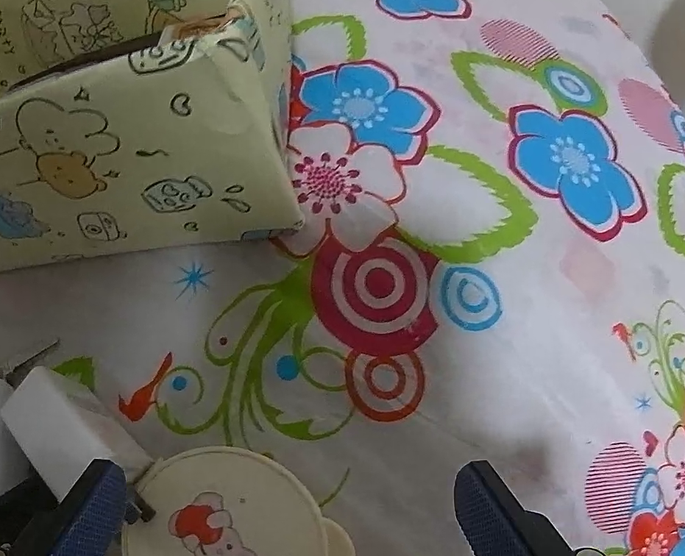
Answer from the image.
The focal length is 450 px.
viewer distance to the spot at [66, 105] (centimetres): 10.0
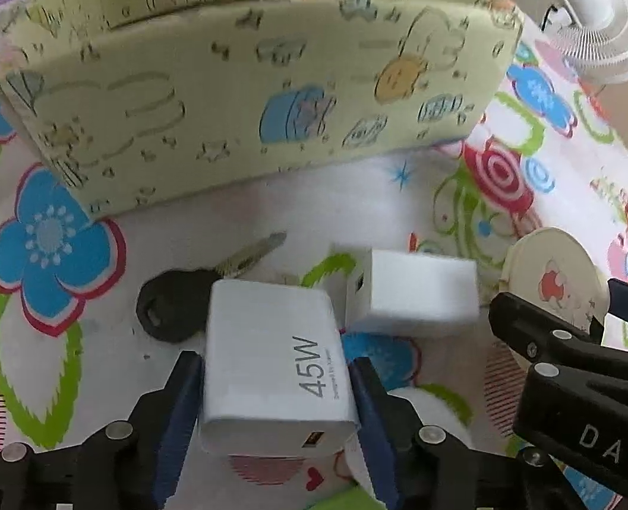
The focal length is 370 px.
viewer distance to the spot at [321, 347] (centimetres): 11.2
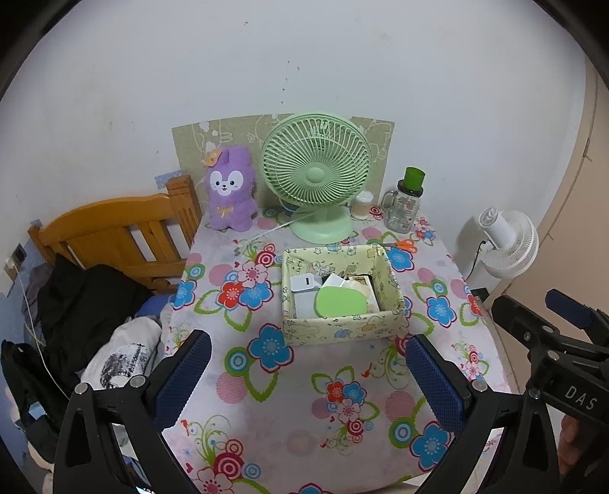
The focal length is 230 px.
viewer distance to the spot at [375, 279] (centimetres): 46.5
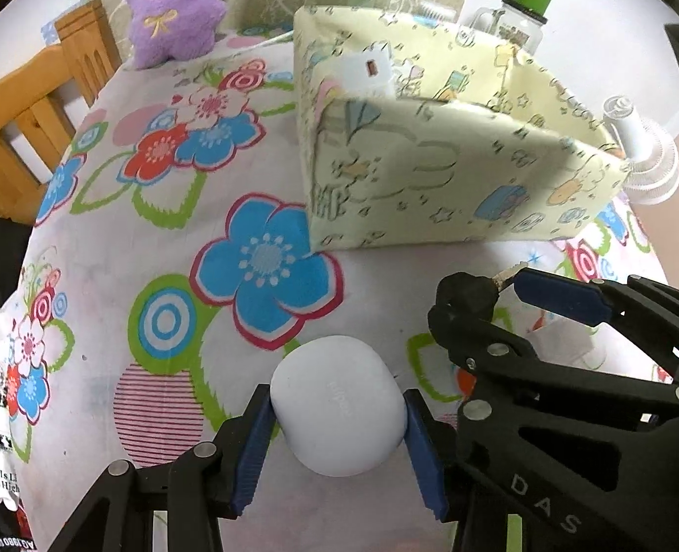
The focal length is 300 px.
viewer distance to the spot at [381, 424] (centimetres): 9.2
